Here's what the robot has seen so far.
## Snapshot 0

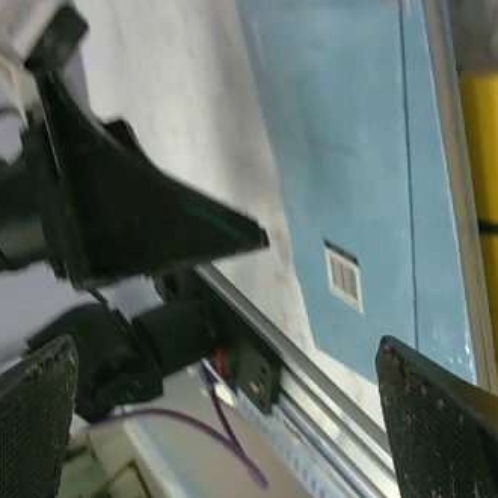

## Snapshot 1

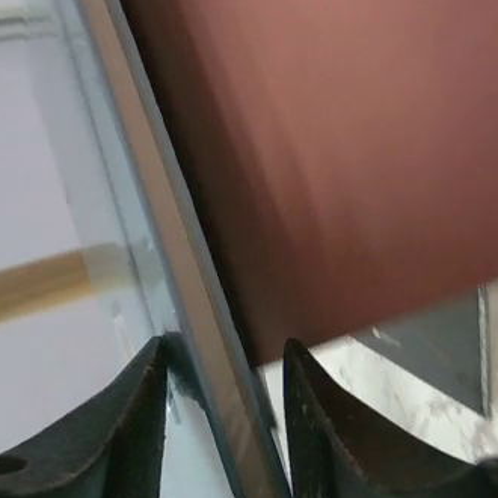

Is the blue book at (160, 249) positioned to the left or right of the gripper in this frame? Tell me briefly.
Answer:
Going by the photo, left.
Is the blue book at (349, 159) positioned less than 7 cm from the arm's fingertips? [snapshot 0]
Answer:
No
